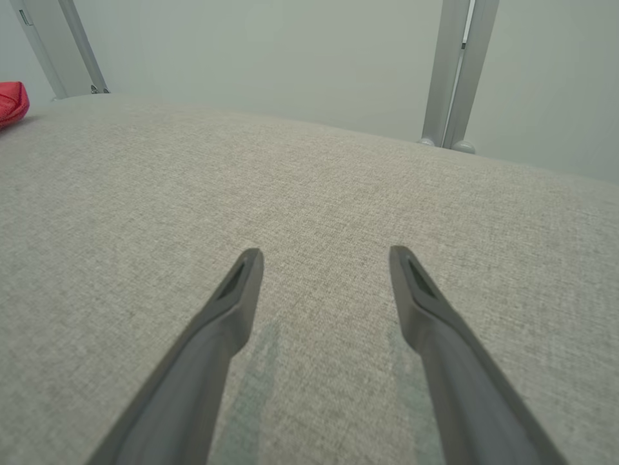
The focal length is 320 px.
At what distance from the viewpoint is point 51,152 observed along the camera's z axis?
0.273m

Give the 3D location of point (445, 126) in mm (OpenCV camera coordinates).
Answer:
(238, -186, 550)

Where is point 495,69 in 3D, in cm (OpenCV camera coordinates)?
(28.1, -24.6, 46.7)

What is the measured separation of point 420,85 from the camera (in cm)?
52.5

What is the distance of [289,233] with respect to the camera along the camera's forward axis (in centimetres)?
16.9

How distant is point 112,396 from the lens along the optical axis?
108 mm

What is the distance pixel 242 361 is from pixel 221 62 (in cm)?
74.3

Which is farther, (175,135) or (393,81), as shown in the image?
(393,81)

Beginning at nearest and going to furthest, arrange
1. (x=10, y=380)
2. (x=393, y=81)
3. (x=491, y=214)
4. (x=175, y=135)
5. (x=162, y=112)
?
(x=10, y=380)
(x=491, y=214)
(x=175, y=135)
(x=162, y=112)
(x=393, y=81)

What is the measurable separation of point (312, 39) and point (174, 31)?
365mm

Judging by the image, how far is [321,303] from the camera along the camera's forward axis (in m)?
0.132

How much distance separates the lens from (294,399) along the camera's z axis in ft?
0.341

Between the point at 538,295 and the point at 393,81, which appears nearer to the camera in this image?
the point at 538,295

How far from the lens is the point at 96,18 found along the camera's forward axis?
2.689 feet

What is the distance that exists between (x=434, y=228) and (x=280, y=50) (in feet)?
1.908

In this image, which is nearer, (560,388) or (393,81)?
(560,388)

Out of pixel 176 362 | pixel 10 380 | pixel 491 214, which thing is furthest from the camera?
pixel 491 214

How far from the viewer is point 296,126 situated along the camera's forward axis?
1.026ft

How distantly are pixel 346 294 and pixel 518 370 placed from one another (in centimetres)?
6.6

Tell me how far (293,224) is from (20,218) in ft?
0.571

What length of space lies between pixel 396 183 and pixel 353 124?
0.458 m

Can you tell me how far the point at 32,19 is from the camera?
782 millimetres

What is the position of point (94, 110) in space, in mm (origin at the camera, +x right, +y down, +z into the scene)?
(-258, -147, 378)
